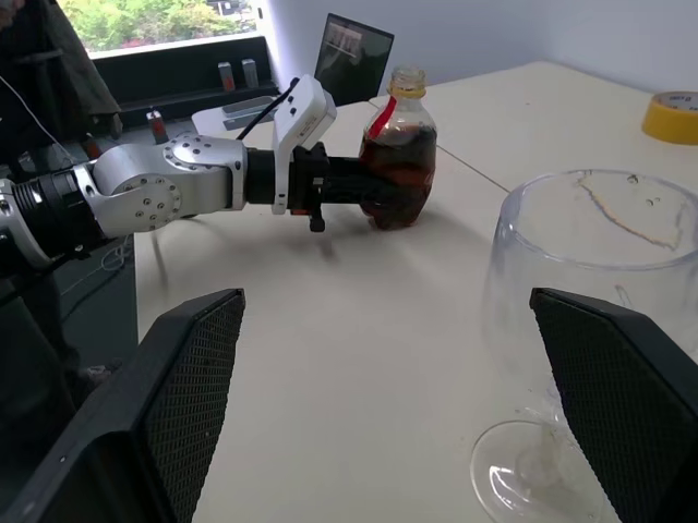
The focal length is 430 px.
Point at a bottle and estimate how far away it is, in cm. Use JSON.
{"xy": [398, 146], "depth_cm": 39.2}
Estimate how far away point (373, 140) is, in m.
0.394
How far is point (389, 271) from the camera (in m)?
0.400
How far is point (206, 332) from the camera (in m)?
0.080
